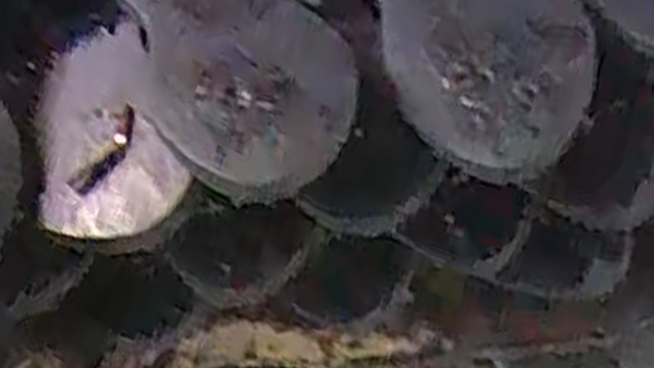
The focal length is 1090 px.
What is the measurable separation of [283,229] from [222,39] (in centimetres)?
9.4

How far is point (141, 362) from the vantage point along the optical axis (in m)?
0.527

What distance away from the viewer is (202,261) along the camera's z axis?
1.677ft

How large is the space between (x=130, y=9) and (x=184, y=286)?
0.148 m

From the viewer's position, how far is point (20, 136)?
0.506 meters

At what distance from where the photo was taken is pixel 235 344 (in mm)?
523

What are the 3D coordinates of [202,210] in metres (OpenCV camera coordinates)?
(-0.056, 0.012, 0.489)

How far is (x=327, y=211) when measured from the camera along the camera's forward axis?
1.593 feet

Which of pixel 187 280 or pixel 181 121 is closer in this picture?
pixel 181 121

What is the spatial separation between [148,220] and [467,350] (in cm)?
16.7

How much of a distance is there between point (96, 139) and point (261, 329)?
11.9 cm

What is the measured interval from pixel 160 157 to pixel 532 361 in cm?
20.1

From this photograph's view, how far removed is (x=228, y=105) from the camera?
463 mm

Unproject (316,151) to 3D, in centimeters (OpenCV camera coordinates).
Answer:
(-0.5, -1.4, 46.8)

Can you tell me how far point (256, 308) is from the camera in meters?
0.520

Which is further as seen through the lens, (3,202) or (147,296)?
(147,296)

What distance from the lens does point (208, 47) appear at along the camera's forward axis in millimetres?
510

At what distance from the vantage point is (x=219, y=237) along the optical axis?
1.659 ft

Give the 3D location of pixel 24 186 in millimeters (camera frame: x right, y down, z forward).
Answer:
(-133, 1, 479)

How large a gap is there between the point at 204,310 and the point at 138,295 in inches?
1.30

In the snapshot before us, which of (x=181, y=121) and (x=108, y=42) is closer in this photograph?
(x=181, y=121)
